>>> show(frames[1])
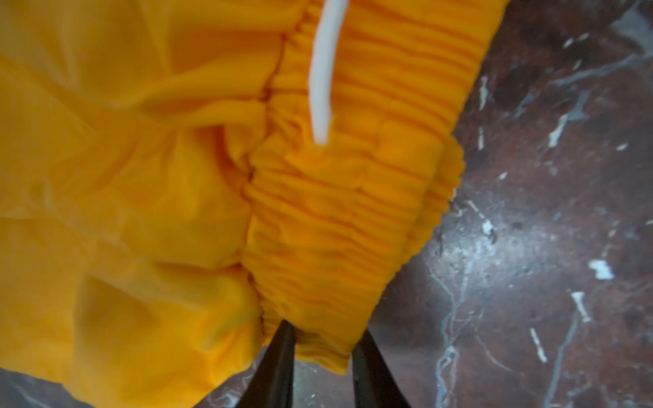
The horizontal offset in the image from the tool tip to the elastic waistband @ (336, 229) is 4mm to the right.
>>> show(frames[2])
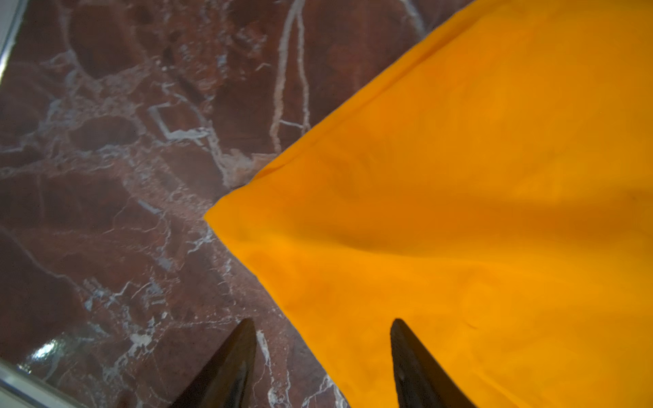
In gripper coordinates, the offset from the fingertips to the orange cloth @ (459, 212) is 75mm to the right, 27mm up and 48mm forward.
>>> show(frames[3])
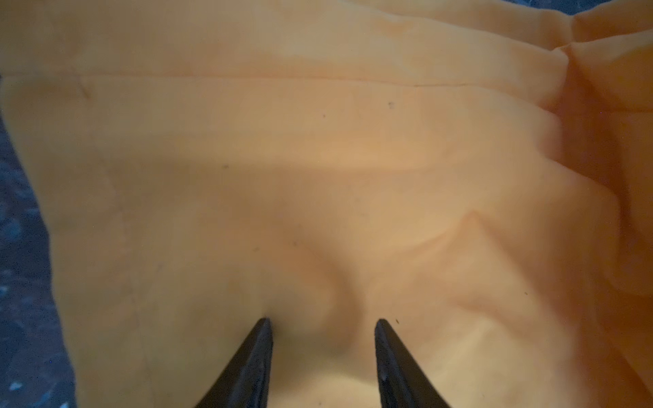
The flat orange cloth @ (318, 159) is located 70mm from the end effector's fingertips.
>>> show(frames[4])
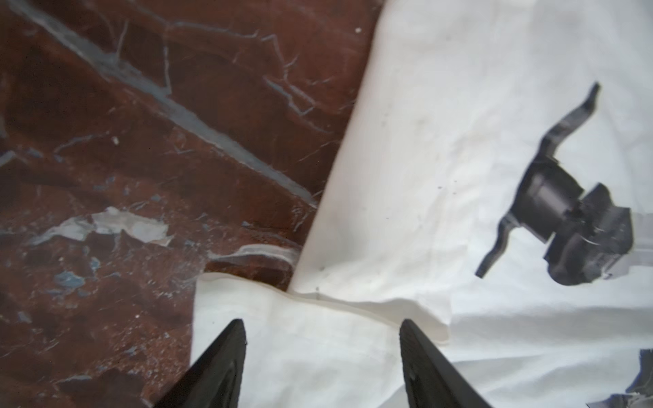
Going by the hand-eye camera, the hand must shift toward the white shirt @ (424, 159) up.
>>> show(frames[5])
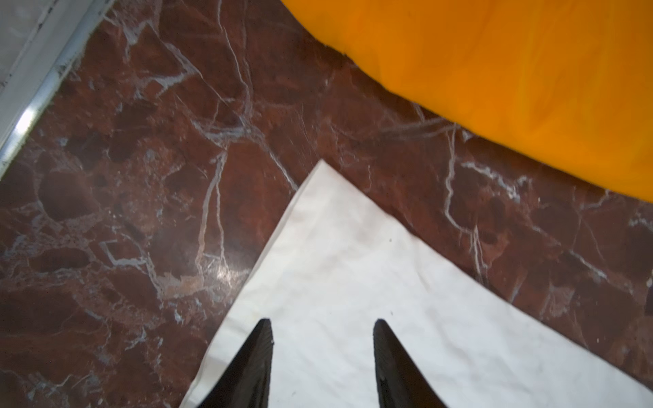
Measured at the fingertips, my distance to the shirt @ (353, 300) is 91mm.
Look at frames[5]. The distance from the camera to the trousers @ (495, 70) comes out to 125mm.
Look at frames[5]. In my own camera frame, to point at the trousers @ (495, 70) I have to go up.
